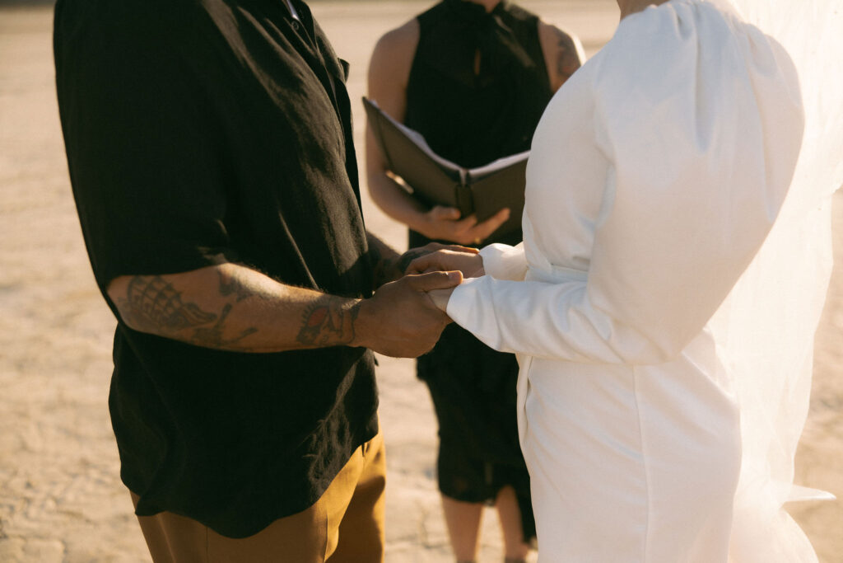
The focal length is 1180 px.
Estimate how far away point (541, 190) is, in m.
1.766
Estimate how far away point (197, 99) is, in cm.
173.9
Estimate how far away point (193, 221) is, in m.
1.730
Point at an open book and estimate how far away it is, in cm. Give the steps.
Position in the image: (449, 174)
Opposite edges: (370, 127), (522, 209)
Size in pixels = √((522 − 370)² + (209 − 127)²) = 173 px
Real size ≈ 36.0 cm
Distance from the camera = focal length × real size ÷ size in pixels = 1180 × 36.0 ÷ 173 = 245.5 cm
